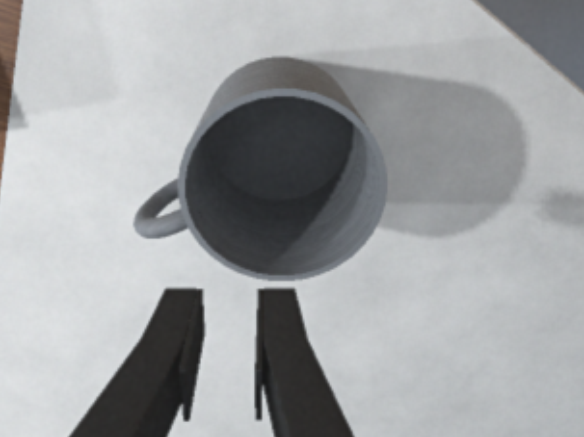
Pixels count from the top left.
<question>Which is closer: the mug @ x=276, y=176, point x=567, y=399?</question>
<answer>The closer one is the mug @ x=276, y=176.</answer>
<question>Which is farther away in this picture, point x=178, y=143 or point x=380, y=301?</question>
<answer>Point x=380, y=301 is farther.</answer>
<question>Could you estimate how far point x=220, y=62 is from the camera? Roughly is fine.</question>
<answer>The camera is 26 cm from point x=220, y=62.</answer>
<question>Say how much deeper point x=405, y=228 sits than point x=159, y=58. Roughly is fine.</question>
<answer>Depth difference is 5 cm.</answer>
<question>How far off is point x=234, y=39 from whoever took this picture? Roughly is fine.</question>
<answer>26 cm, roughly.</answer>
